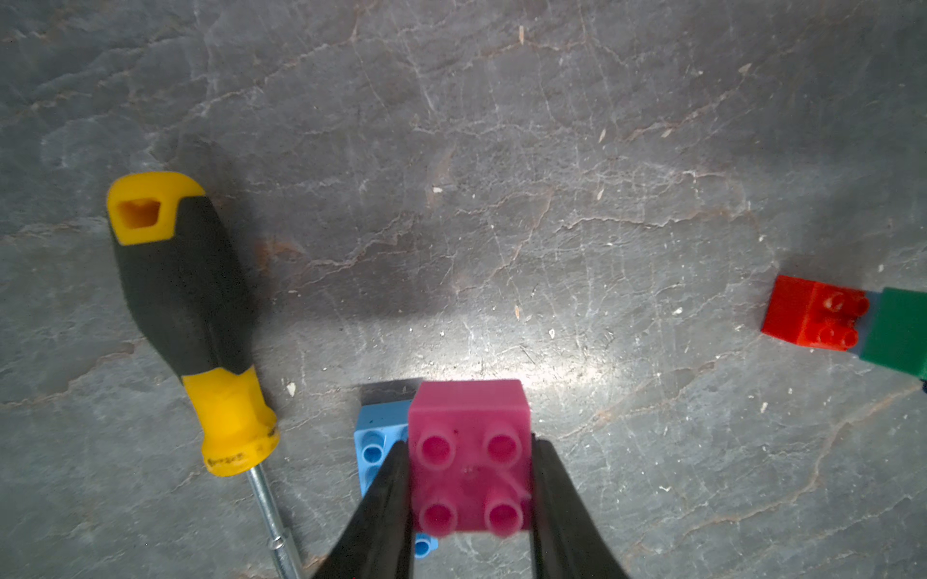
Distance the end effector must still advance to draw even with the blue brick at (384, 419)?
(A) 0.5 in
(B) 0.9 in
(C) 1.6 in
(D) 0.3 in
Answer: (C)
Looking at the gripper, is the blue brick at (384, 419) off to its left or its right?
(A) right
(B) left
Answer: (B)
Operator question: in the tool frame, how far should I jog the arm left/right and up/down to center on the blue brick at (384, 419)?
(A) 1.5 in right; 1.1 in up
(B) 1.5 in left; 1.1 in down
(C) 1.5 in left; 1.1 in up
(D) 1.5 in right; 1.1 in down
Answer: (B)
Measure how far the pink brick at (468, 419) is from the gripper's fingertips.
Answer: 0.9 in
